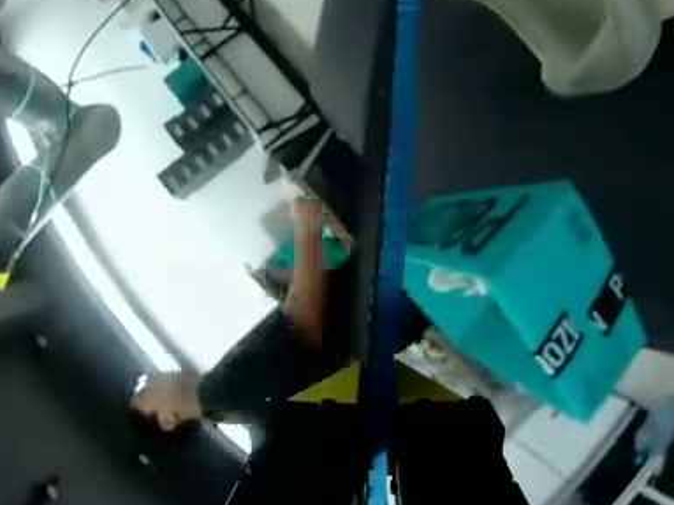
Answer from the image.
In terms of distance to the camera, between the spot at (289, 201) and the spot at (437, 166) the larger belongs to the spot at (289, 201).
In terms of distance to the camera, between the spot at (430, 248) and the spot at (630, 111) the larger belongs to the spot at (430, 248).
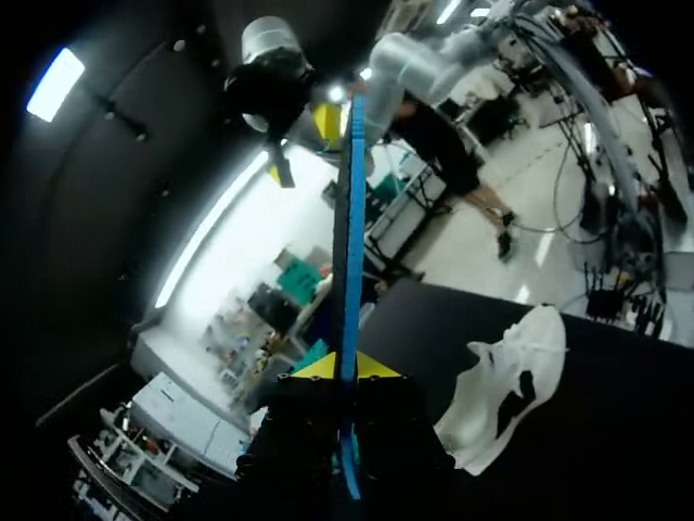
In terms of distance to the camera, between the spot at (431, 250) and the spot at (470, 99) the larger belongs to the spot at (470, 99).
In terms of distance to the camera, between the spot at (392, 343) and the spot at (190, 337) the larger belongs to the spot at (190, 337).
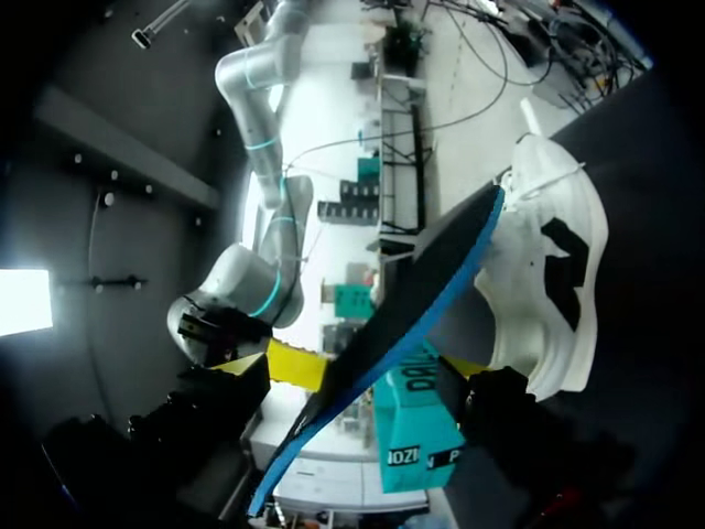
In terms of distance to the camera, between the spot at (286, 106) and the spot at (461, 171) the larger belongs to the spot at (286, 106).
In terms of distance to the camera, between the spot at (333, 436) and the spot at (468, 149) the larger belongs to the spot at (333, 436).
